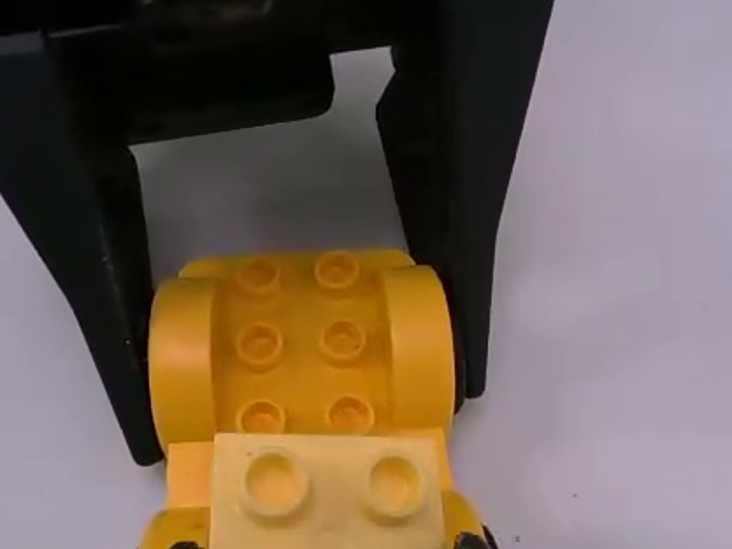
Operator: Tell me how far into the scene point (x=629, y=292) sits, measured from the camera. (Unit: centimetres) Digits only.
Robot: 16.9
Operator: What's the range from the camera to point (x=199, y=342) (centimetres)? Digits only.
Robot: 10.8
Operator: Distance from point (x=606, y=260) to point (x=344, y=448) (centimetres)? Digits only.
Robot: 10.8
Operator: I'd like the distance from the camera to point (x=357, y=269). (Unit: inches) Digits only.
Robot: 4.8
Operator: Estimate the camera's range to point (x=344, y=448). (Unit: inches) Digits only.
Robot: 3.5
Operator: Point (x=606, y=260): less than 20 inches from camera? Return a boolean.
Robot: true
